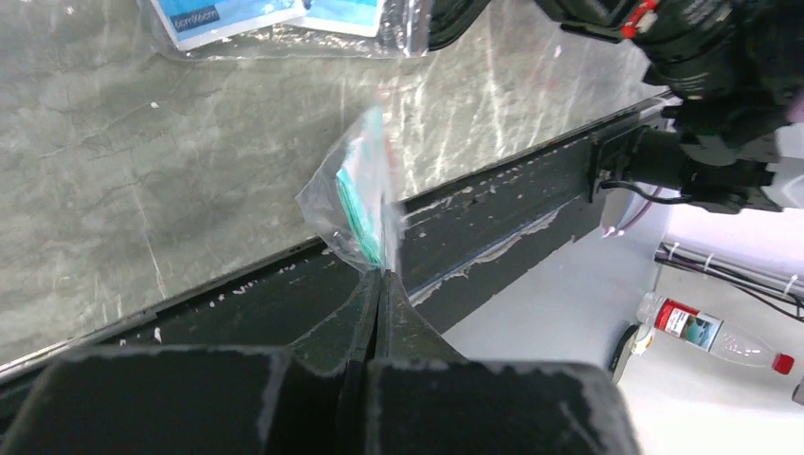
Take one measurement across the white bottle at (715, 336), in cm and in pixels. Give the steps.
Actual size: about 5.8 cm
Opposite edges: (709, 352), (722, 321)
Size in pixels = sqrt((722 - 709)^2 + (352 - 321)^2) = 34 px
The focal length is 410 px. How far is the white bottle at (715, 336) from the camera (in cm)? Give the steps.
Distance = focal length * actual size / size in pixels = 410 * 5.8 / 34 = 69.9 cm
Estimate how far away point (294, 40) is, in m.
0.182
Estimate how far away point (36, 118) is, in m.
0.134
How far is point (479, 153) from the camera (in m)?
0.300
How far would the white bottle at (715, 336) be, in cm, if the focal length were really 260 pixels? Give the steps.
Distance = focal length * actual size / size in pixels = 260 * 5.8 / 34 = 44.4 cm
